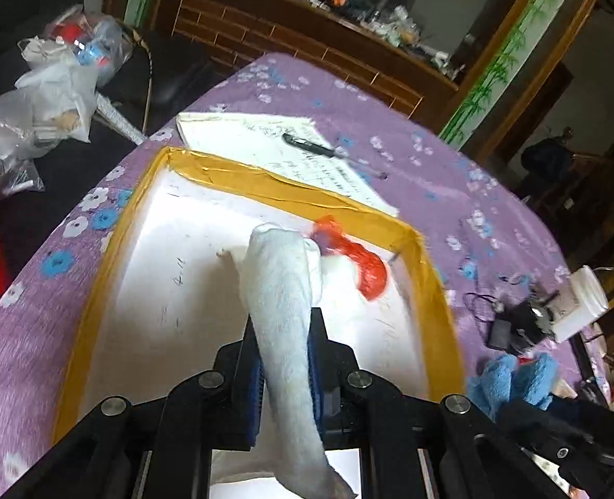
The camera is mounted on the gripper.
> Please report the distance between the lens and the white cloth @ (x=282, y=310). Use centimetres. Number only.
9.9
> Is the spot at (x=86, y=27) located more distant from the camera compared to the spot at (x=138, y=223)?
yes
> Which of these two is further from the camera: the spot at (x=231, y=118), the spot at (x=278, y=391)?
spot at (x=231, y=118)
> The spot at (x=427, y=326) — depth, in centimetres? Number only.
24.3
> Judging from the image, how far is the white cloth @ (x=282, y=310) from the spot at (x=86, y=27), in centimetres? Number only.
100.1
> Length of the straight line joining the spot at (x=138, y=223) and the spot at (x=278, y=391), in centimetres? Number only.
14.6
